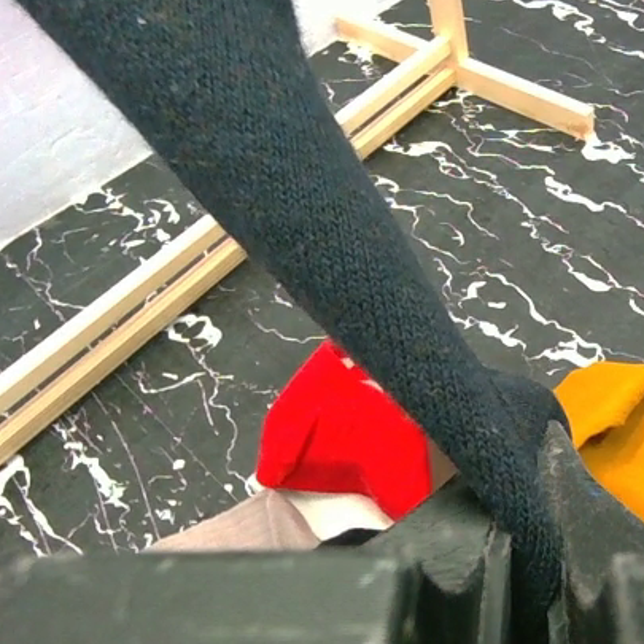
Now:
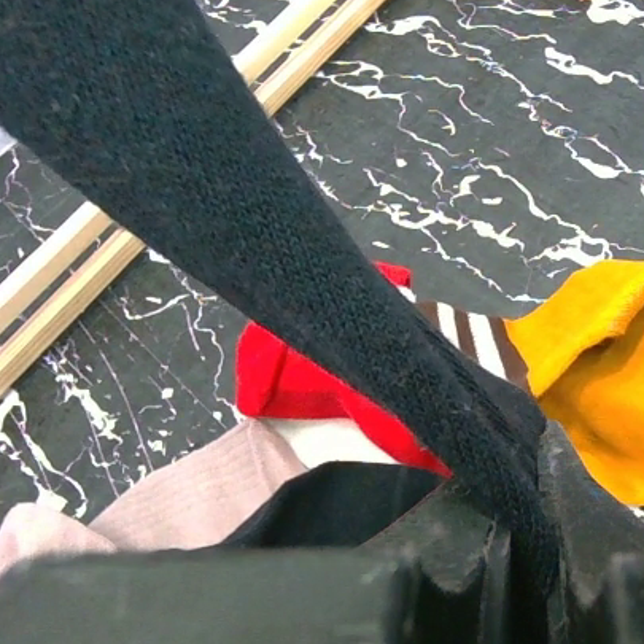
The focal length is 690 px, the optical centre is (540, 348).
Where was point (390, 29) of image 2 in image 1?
[406, 150]
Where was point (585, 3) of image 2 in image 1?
[580, 143]
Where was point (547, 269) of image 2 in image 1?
[547, 368]
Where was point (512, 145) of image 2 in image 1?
[516, 258]
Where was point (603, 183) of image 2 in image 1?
[596, 295]
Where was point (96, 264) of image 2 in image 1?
[115, 342]
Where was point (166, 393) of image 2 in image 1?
[177, 464]
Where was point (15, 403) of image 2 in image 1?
[19, 468]
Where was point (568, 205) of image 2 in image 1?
[565, 313]
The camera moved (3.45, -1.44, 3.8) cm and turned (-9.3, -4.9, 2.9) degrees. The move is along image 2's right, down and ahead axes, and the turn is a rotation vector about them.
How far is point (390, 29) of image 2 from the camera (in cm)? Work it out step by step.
In image 1: (406, 150)
Lens distortion: small
With the camera's turn undone = (406, 150) rotated by (9.3, 4.9, -2.9) degrees = (447, 32)
Shift in x = 447 − 390 = 57 px
Pixels from centre = 447 − 540 = -93 px
Depth = (focal length × move right − pixels from centre × move ahead) / shift = (690 × 3.45 − (-93) × 3.8) / 57 = (2380.5 − (-353.4)) / 57 = 2733.9 / 57 = 48.0 cm
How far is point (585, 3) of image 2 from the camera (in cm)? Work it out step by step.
In image 1: (580, 143)
Lens distortion: small
With the camera's turn undone = (580, 143) rotated by (9.3, 4.9, -2.9) degrees = (630, 8)
Shift in x = 630 − 585 = 45 px
Pixels from centre = 630 − 540 = 90 px
Depth = (focal length × move right − pixels from centre × move ahead) / shift = (690 × 3.45 − 90 × 3.8) / 45 = (2380.5 − 342) / 45 = 2038.5 / 45 = 45.3 cm
